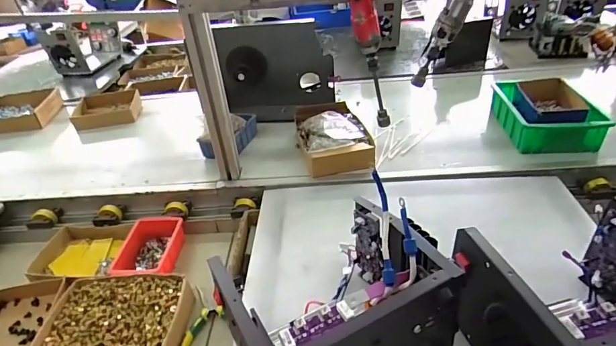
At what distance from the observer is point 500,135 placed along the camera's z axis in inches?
36.11

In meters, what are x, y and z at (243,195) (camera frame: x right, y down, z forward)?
(-0.137, 0.048, 0.866)

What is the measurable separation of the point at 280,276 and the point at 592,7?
1.357 metres

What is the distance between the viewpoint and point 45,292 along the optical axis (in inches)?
29.66

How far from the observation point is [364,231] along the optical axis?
0.562 metres

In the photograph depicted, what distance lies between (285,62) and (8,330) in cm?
82.7

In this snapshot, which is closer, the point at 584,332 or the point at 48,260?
the point at 584,332

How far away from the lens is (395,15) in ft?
4.476

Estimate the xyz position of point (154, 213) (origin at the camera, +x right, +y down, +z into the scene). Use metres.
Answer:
(-0.333, 0.088, 0.874)

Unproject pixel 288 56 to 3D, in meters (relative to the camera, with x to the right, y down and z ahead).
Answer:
(-0.051, -0.309, 1.075)

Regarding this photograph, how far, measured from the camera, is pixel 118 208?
87.2 centimetres

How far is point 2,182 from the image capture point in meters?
0.945

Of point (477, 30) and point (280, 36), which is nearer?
point (280, 36)

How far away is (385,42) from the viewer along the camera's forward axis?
4.723 feet

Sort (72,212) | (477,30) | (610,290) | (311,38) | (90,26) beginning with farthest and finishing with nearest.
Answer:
1. (90,26)
2. (477,30)
3. (311,38)
4. (72,212)
5. (610,290)

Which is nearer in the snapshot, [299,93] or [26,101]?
[299,93]

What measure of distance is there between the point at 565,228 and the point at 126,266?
763 mm

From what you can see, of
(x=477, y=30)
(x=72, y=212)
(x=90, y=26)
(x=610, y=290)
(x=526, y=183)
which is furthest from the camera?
(x=90, y=26)

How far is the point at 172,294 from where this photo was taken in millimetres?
669

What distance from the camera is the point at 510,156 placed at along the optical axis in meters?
0.883

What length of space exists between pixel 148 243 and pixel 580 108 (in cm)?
94.4

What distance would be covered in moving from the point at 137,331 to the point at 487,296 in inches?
20.22

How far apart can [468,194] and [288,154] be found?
0.401m
